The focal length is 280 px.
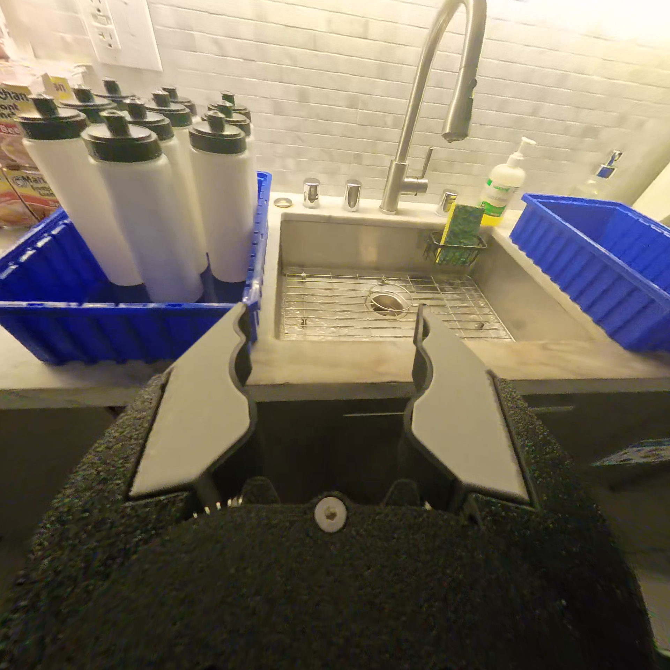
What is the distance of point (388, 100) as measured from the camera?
643 millimetres

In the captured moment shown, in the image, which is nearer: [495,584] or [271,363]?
[495,584]

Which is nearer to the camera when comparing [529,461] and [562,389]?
[529,461]

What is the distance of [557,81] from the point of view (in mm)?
647

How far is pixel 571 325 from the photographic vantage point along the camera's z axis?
0.548 metres

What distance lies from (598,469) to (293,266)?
1121 mm

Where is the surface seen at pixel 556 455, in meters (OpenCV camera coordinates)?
(0.052, 0.029, 0.067)

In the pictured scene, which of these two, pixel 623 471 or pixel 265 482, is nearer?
pixel 265 482

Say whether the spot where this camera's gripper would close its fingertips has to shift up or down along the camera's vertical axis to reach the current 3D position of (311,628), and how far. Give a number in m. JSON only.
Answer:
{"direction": "down", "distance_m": 0.056}

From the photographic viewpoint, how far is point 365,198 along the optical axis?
797 mm

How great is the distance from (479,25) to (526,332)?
1.835 feet

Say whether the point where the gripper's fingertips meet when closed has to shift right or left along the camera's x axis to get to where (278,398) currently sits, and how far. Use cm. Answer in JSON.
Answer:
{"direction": "left", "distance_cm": 7.4}

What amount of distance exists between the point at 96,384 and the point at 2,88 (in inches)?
16.64

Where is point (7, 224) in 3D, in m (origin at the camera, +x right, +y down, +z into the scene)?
(-0.581, -0.196, 0.499)

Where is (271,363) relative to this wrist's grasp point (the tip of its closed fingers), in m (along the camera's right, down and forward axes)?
(-0.083, 0.052, 0.215)

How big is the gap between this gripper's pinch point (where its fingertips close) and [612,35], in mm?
968

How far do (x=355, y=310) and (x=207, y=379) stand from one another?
25.71 inches

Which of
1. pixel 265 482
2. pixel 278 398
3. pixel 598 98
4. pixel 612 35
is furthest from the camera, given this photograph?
pixel 598 98

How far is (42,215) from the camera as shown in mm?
493

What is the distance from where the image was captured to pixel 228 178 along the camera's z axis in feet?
1.164

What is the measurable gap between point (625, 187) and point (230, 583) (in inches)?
50.93

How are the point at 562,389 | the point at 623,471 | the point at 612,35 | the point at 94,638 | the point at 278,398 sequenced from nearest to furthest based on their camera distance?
1. the point at 94,638
2. the point at 278,398
3. the point at 562,389
4. the point at 612,35
5. the point at 623,471

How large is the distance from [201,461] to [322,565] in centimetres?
3.5

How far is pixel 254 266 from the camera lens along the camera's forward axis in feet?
1.108

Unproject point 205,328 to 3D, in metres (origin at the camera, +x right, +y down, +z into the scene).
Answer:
(-0.145, -0.007, 0.313)

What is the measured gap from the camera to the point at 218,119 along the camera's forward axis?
0.331 metres

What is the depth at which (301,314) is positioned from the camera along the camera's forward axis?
2.263ft
